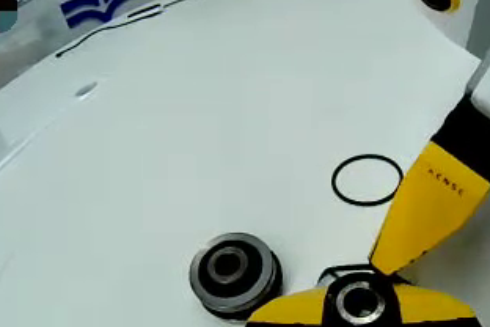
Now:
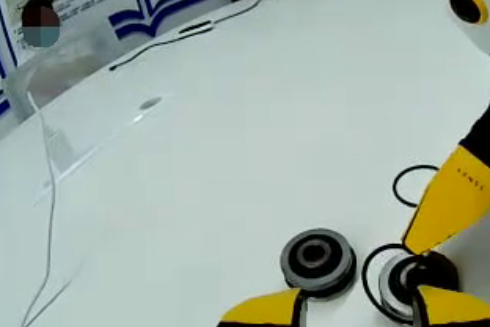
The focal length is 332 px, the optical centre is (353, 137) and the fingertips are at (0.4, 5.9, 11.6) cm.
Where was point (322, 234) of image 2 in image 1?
[238, 240]
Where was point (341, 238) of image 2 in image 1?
[261, 244]
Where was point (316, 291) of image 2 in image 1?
[233, 313]
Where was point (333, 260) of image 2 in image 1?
[251, 273]
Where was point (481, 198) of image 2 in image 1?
[461, 204]
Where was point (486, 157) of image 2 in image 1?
[463, 155]
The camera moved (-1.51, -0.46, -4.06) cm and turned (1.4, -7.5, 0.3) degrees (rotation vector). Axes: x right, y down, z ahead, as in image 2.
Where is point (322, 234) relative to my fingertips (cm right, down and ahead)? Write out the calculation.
Match in image 1: (238, 240)
Lens distortion: too large to triangulate
Depth: about 19.2 cm
Right of the camera: about -1.9 cm
Down from the camera: about 5.8 cm
From the fingertips = (right, down, depth) - fingertips = (-1.9, 5.8, 19.2) - (0.4, 5.9, 11.6) = (-2.3, -0.1, 7.6) cm
Would the fingertips close on that exact spot? no
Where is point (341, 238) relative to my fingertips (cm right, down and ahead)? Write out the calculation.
Match in image 1: (261, 244)
Lens distortion: too large to triangulate
Depth: about 18.9 cm
Right of the camera: about -0.7 cm
Down from the camera: about 5.9 cm
From the fingertips = (right, down, depth) - fingertips = (-0.7, 5.9, 18.9) - (0.4, 5.9, 11.6) = (-1.1, 0.0, 7.3) cm
Would the fingertips close on that exact spot? no
